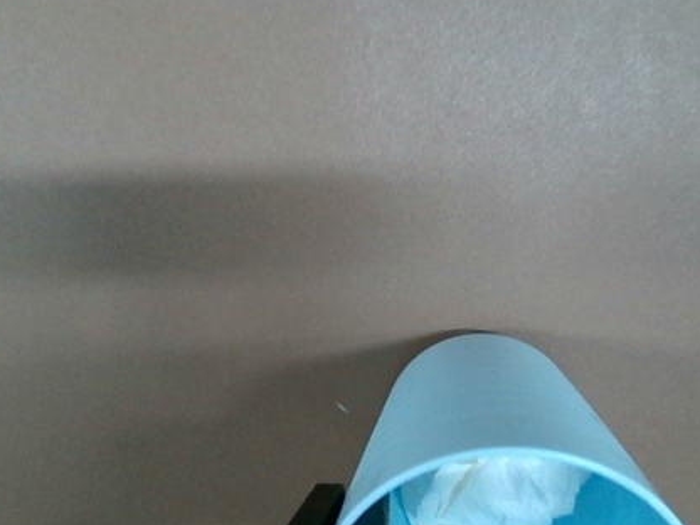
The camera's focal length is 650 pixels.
- How much distance separates the camera from point (x=547, y=391)? Tell me briefly.
- Point (x=547, y=391) sits about 0.155m away.
- How much distance separates the camera from point (x=542, y=244)? Tell me briefly.
- Point (x=542, y=244) sits about 0.188m away.
- How much distance separates the camera from point (x=352, y=150)? Tell me briefly.
- Point (x=352, y=150) sits about 0.185m away.
- How much distance separates the camera from point (x=246, y=46)? Tell me briefly.
- Point (x=246, y=46) sits about 0.182m away.
- How much distance separates the camera from point (x=544, y=399)? Tell me briefly.
- Point (x=544, y=399) sits about 0.148m away.
- How much distance separates the camera from point (x=256, y=17)? Tell me briefly.
- Point (x=256, y=17) sits about 0.180m away.
